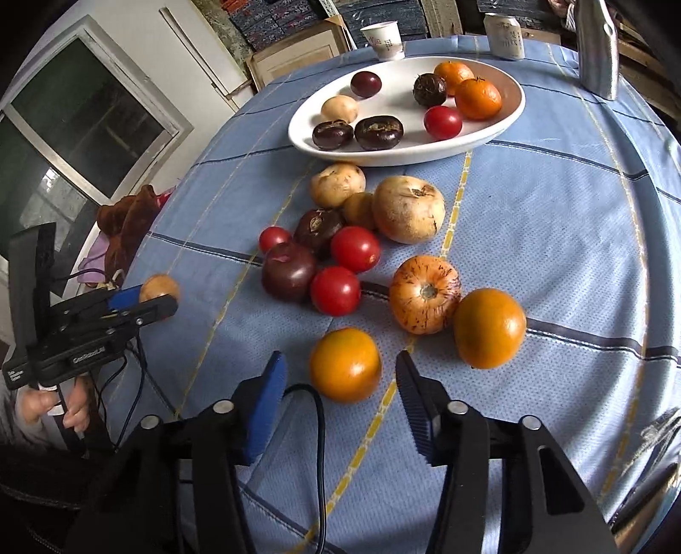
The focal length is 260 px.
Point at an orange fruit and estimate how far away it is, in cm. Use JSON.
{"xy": [344, 364], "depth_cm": 11.6}
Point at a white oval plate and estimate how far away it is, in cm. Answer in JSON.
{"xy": [408, 149], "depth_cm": 15.6}
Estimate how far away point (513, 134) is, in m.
0.173
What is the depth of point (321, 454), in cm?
13.0
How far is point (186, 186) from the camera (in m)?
0.397
